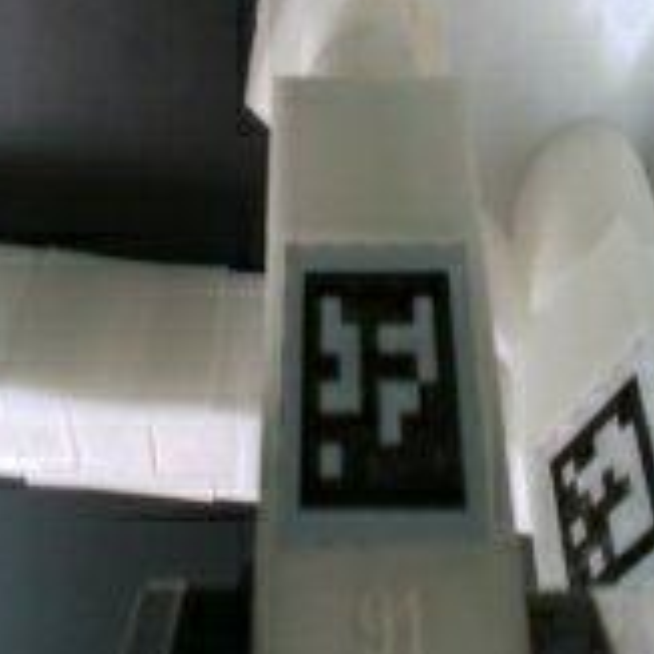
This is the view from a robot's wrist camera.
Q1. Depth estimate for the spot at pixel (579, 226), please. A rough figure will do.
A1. Approximately 0.14 m

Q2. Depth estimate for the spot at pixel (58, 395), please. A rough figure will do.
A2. Approximately 0.16 m

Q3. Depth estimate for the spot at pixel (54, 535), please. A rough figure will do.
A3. Approximately 0.24 m

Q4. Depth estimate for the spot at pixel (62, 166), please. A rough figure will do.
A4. Approximately 0.17 m

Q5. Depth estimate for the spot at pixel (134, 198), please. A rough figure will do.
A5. Approximately 0.17 m

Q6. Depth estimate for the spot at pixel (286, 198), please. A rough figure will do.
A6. Approximately 0.08 m

